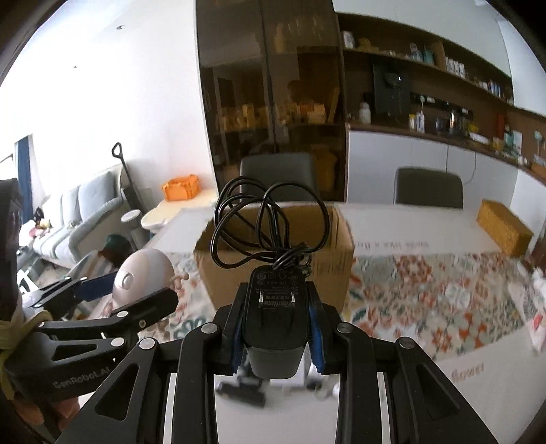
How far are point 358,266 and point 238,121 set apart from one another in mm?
1132

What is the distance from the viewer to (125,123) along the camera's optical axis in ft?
4.813

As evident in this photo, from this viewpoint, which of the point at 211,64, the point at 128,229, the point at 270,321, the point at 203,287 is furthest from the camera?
the point at 128,229

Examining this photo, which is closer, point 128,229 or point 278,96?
point 278,96

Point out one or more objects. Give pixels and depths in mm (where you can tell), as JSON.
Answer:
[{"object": "white packet", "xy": [536, 324]}, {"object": "black plastic power adapter", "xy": [275, 307], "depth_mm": 89}, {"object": "woven yellow box", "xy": [502, 229]}]

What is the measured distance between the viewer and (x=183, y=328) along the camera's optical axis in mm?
346

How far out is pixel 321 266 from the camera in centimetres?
27.9

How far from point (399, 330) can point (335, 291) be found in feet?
0.495

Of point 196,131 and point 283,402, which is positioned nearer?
point 283,402

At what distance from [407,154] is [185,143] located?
1.656 metres

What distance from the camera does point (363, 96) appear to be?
3.737 ft

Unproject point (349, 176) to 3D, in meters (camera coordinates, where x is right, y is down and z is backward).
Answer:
(0.406, -0.328, -1.089)

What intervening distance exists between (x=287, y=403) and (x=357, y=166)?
1109 mm

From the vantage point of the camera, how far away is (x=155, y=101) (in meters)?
1.360

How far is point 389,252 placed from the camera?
0.476m

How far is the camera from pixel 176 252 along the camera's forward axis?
1.829ft

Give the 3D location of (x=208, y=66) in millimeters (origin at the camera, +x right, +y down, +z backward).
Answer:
(-410, -1021, -917)

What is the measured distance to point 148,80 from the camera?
123.7 cm
